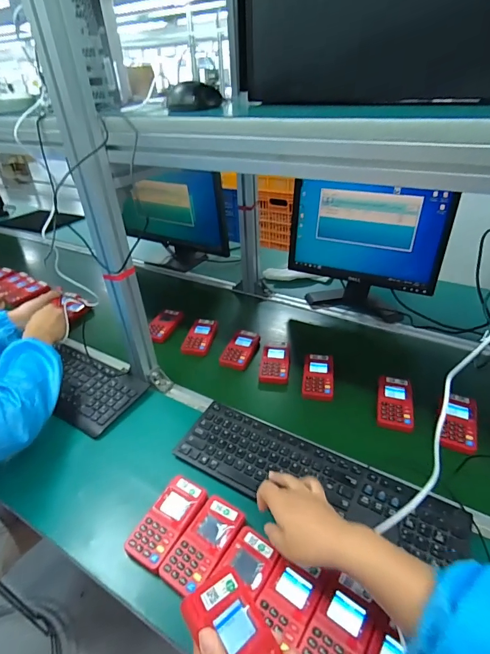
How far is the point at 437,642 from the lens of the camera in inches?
12.00

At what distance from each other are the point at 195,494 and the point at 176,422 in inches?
6.27

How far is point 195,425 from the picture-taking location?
2.119 feet

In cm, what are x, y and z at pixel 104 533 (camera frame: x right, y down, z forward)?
(-20.1, 29.6, 52.2)

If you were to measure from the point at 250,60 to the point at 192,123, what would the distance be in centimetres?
13.3

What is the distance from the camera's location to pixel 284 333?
1031 mm

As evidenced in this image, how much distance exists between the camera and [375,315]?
0.95 meters

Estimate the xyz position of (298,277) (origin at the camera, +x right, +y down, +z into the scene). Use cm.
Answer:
(16.5, -15.3, 112.2)

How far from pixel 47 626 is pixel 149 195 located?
1.23 meters

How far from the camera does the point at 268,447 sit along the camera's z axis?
0.60m

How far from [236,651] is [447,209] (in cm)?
82.9

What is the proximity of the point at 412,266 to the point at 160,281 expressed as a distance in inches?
28.33

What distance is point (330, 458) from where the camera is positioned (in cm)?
57.9

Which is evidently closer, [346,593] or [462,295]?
[346,593]

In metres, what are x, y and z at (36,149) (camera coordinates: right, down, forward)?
(-0.342, -0.292, 0.598)

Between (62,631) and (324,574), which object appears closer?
(324,574)

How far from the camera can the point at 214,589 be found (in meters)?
0.33

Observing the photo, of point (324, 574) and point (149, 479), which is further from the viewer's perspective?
point (149, 479)

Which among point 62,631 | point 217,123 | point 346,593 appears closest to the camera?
point 346,593

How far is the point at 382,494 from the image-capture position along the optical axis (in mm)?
523

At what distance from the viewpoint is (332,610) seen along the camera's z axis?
41.9 centimetres

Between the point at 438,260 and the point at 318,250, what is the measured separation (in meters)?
0.28

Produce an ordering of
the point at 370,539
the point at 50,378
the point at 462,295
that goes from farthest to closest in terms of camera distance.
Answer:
1. the point at 462,295
2. the point at 50,378
3. the point at 370,539
